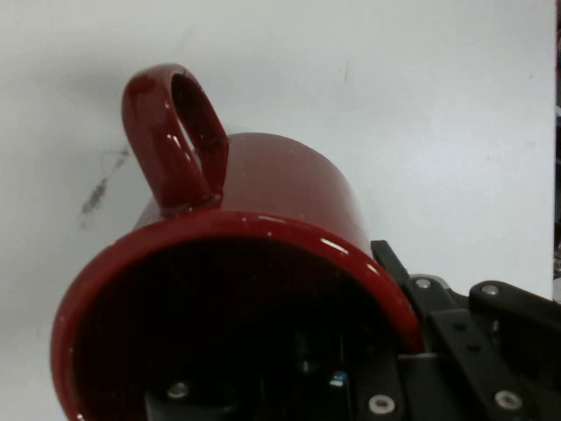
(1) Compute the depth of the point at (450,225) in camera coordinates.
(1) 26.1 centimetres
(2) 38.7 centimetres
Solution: (1)
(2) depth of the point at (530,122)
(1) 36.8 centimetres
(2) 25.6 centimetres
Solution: (2)
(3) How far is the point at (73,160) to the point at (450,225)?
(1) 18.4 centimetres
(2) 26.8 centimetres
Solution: (1)
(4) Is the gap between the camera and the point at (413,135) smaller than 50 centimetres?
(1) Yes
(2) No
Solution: (1)
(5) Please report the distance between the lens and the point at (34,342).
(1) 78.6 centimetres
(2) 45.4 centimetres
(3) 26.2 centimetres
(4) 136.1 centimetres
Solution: (3)
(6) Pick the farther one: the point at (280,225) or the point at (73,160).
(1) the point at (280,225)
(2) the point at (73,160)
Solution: (2)
